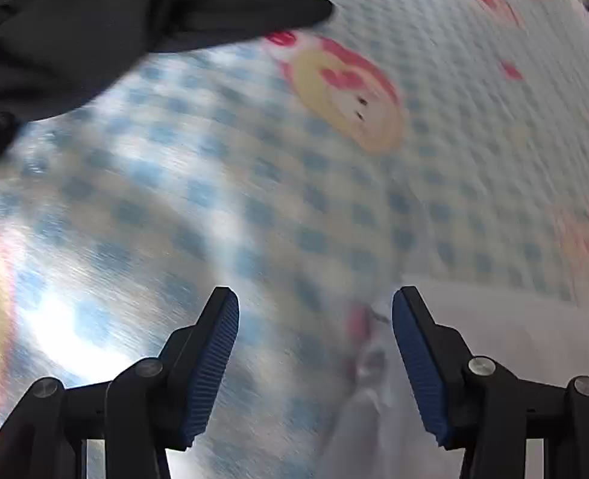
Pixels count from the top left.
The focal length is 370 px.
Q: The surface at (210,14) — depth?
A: 10.1 inches
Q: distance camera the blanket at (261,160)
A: 7.9 inches
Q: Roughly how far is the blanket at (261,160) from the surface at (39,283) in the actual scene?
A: 5.2 inches
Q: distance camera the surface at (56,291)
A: 5.0 inches
